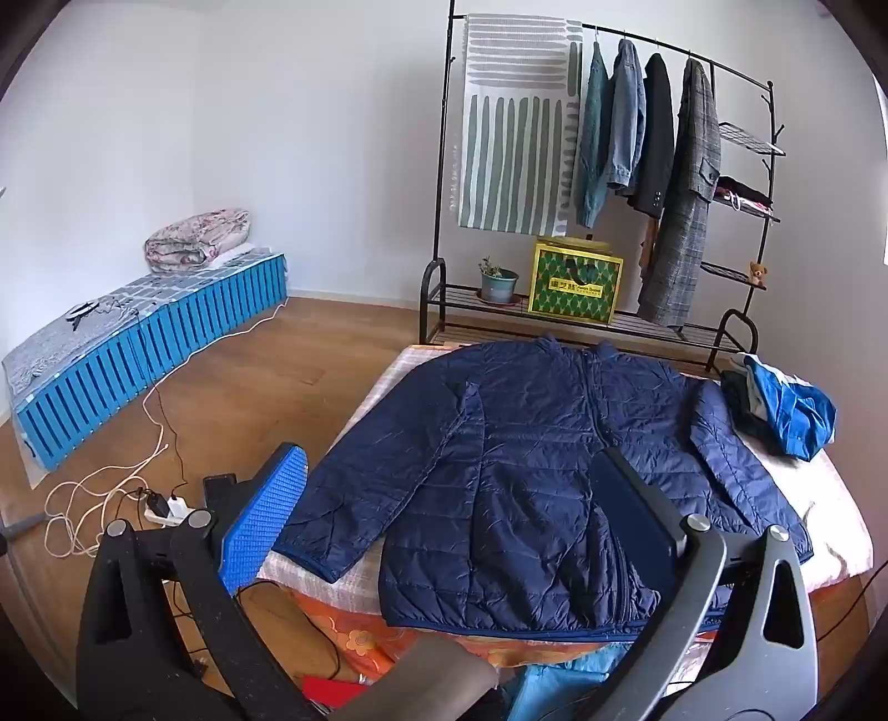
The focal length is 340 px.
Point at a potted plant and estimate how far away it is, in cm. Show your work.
Position in the image: (498, 281)
Edge pixels: (490, 301), (499, 267)
Size in the image = sqrt((499 - 490)**2 + (301 - 267)**2) = 35 px
Actual size ~ 14.7 cm
Distance from the camera = focal length * actual size / size in the image = 340 * 14.7 / 35 = 142.8 cm
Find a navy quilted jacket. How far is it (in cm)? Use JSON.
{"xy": [470, 464], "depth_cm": 50.8}
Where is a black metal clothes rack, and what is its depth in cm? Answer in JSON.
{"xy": [722, 339], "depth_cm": 134.4}
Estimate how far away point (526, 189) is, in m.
1.160
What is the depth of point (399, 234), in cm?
177.6
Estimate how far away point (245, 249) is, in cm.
191.8
